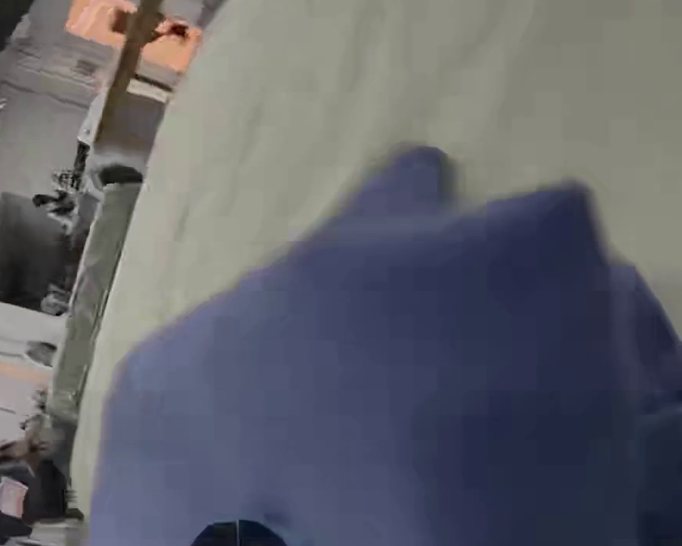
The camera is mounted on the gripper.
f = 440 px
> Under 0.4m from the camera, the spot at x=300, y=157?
Yes.
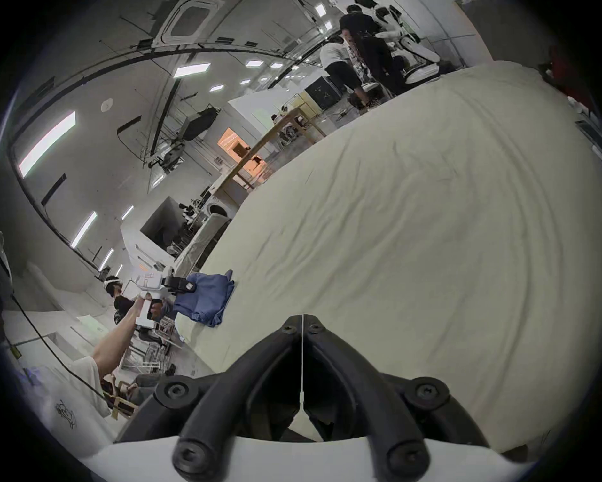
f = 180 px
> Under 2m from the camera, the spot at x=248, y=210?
Yes.
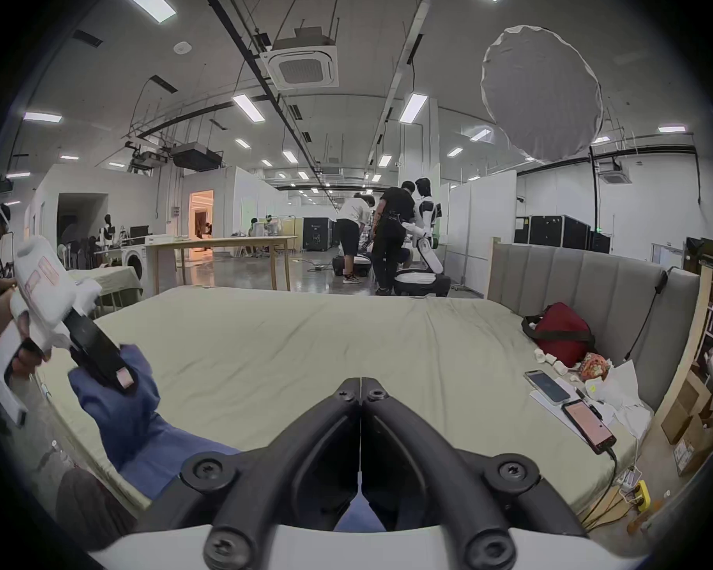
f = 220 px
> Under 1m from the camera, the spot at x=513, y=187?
No.
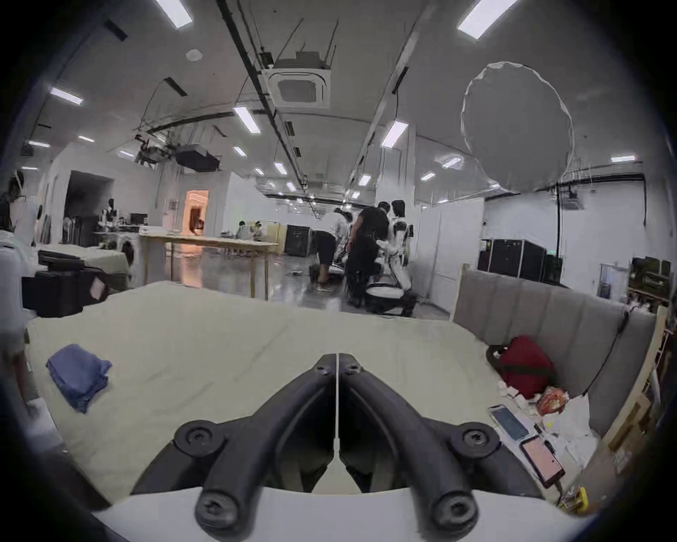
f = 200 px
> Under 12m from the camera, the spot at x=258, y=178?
Yes.
